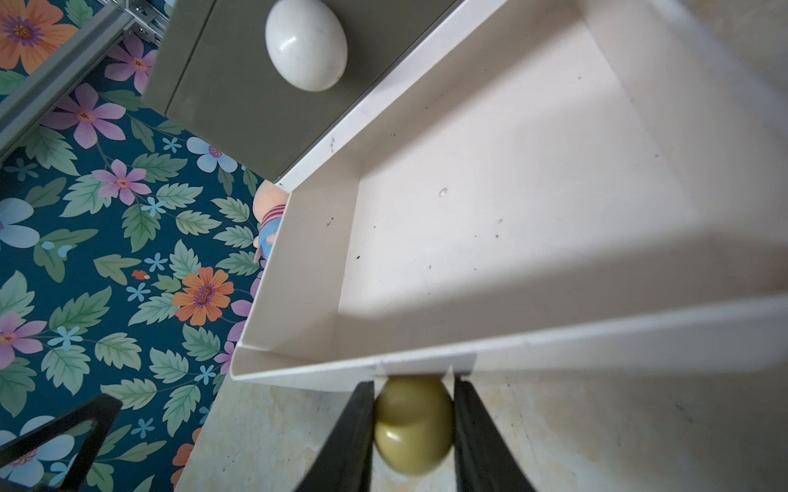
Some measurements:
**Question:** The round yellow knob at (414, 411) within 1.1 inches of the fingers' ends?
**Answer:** Yes

